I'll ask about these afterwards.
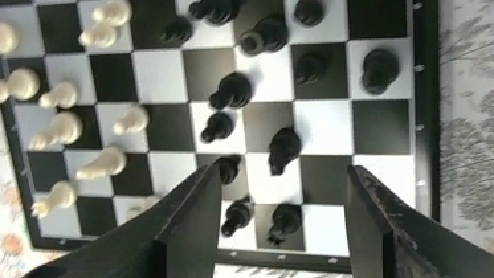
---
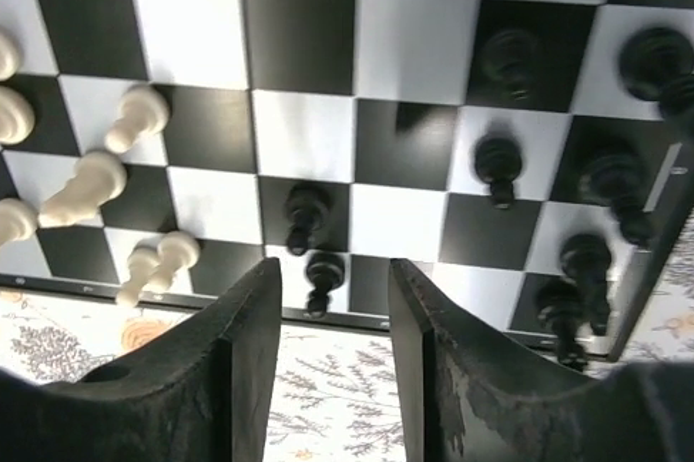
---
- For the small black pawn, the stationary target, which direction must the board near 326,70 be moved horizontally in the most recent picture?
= right
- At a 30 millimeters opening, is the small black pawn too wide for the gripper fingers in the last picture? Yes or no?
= No
